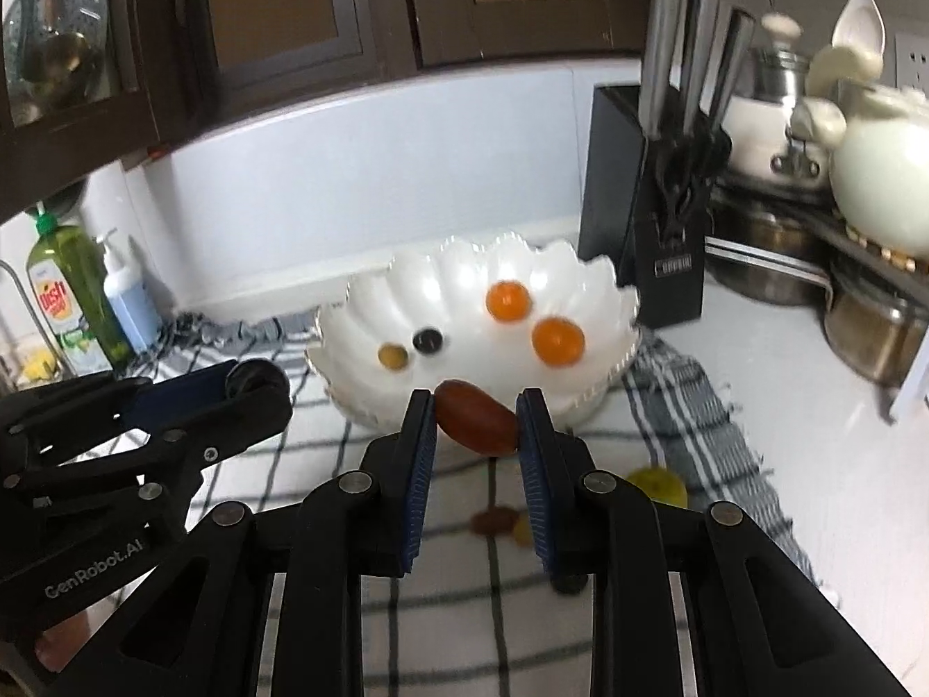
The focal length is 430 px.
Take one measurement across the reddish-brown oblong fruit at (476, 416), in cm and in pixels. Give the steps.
Physical span ≈ 1.7 cm
Edge pixels: (461, 444), (489, 395)
Span in pixels = √((489 - 461)² + (444 - 395)²) = 56 px
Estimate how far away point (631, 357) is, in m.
0.28
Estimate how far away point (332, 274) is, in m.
0.51
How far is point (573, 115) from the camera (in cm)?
47.9
